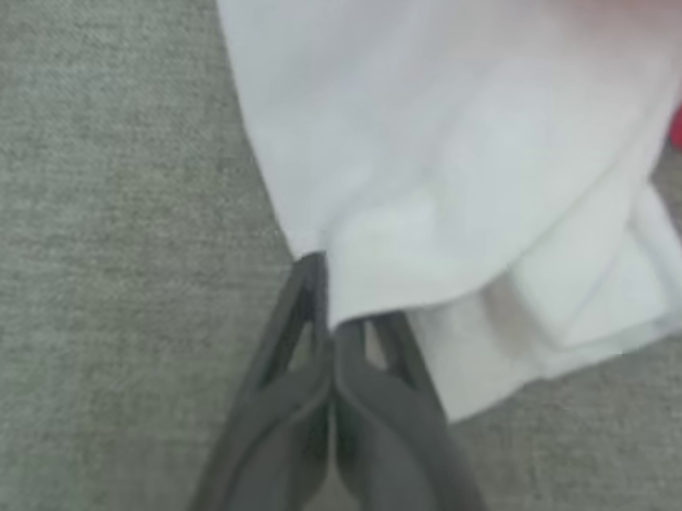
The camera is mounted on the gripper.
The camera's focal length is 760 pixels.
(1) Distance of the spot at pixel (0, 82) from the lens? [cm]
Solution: It's 12 cm away.
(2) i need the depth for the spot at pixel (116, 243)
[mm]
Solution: Roughly 110 mm.
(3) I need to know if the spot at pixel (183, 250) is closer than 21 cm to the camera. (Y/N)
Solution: Y.
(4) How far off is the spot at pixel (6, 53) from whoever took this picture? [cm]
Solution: Depth: 12 cm.
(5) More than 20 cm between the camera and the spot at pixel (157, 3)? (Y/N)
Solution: N.
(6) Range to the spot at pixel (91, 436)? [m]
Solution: 0.10 m.
